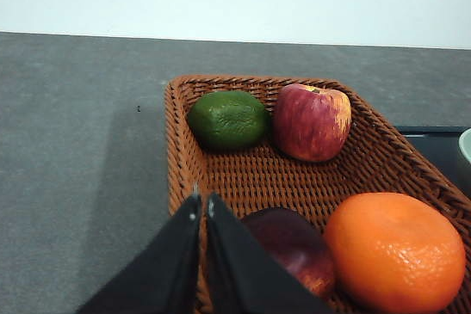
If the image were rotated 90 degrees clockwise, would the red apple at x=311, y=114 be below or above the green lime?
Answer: below
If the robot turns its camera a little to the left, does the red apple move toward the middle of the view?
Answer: no
